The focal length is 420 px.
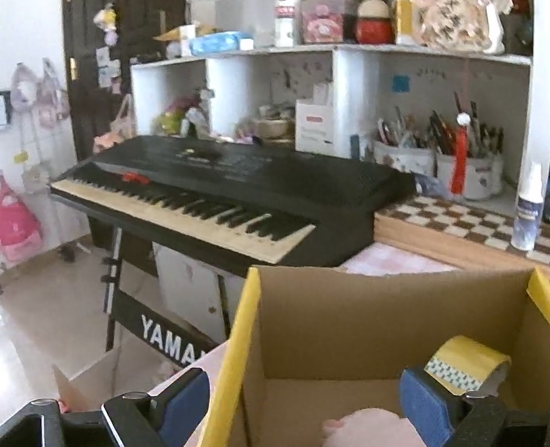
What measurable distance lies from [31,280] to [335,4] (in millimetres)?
2162

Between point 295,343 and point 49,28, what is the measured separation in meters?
2.459

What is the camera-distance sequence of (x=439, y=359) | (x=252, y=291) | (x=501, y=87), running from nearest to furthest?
(x=439, y=359) → (x=252, y=291) → (x=501, y=87)

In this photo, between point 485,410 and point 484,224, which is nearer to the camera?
point 485,410

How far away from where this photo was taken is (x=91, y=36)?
189.5cm

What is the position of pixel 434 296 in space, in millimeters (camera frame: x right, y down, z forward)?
(127, 56, 314)

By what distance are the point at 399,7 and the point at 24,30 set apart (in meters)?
2.158

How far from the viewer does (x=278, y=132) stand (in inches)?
42.21

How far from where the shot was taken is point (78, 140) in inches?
89.32

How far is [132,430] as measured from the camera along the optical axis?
78mm

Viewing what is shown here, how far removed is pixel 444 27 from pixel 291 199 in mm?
384

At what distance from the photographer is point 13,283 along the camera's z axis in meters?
2.122

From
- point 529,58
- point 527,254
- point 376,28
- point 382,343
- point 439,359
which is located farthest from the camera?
point 376,28

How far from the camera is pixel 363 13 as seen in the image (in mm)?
722

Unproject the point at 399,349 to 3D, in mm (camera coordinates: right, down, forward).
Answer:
(106, 106, 335)

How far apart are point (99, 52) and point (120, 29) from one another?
0.827ft

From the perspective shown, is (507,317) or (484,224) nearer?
(507,317)

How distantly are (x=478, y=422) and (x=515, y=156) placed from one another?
0.893 meters

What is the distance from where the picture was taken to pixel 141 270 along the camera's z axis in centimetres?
208.7

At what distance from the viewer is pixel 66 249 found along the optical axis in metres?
2.349

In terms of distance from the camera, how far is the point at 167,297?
1.553 metres

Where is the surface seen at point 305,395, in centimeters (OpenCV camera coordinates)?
(2.5, 14.9, 34.4)

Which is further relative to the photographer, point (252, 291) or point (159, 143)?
point (159, 143)
